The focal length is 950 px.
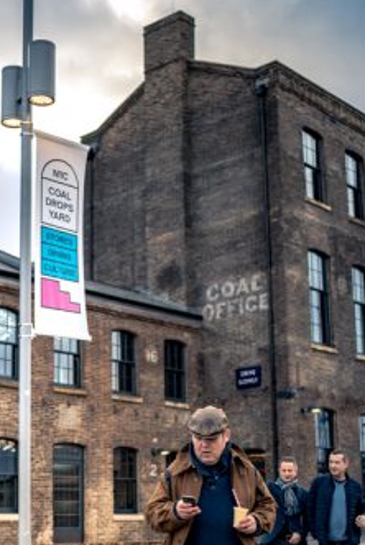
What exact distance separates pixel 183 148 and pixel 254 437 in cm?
956

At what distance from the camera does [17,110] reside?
360 inches

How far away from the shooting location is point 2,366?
23093 mm

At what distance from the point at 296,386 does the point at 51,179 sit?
18.4 meters

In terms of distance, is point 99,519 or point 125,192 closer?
point 99,519

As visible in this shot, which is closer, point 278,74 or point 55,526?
point 55,526

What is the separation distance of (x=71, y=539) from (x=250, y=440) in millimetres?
6001

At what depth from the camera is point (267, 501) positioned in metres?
5.24

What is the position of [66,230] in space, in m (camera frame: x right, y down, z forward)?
(-1.12, -0.40, 9.28)

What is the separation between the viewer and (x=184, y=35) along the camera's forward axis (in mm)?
31518

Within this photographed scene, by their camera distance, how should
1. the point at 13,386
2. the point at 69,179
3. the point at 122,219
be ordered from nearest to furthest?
1. the point at 69,179
2. the point at 13,386
3. the point at 122,219

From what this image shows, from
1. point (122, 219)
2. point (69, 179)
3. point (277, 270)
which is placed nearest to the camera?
point (69, 179)

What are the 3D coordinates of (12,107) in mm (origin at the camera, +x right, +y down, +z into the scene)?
(-1600, -1547, 9143)

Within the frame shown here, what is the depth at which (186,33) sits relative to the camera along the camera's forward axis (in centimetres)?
3160

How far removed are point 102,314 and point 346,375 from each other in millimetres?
7967

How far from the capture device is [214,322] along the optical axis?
2850 centimetres

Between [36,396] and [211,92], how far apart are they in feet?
39.0

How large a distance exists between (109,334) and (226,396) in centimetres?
432

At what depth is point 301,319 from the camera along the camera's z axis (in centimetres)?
2732

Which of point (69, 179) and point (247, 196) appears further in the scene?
point (247, 196)

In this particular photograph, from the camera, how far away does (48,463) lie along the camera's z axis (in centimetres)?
2334

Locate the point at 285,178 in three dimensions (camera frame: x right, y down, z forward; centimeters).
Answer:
(296, -271, 2777)

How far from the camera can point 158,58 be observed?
1256 inches
